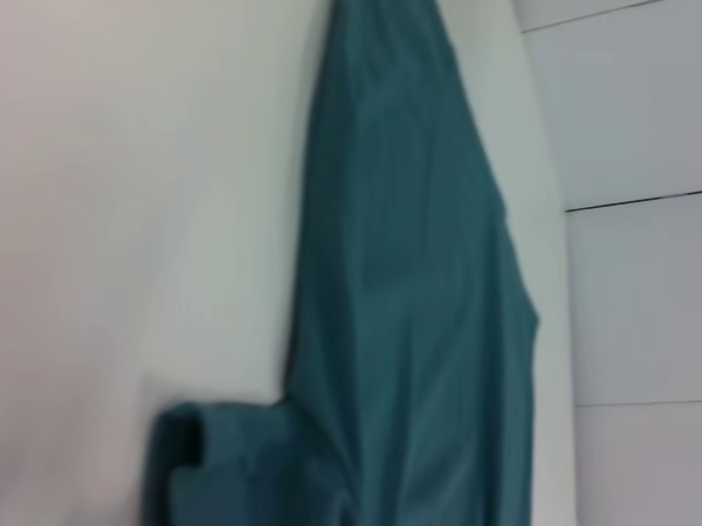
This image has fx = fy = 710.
Range to the spot at pixel (171, 135)?
1: 9.0 in 2: 5.9 in 3: 3.9 in
1
Range to the spot at pixel (659, 339)?
1: 21.4 in 2: 43.1 in
2
Range to the spot at pixel (694, 153)?
1: 96.4 in 2: 45.6 in
2
Range to the spot at pixel (516, 428)?
1: 17.0 in 2: 25.8 in 3: 11.2 in
2
Range to the spot at pixel (192, 389)?
1: 4.3 in 2: 8.8 in
2
Range to the spot at pixel (651, 18)?
1: 39.3 in 2: 18.5 in
1
Depth reading at the spot at pixel (641, 198)?
1: 22.6 in 2: 49.3 in
2
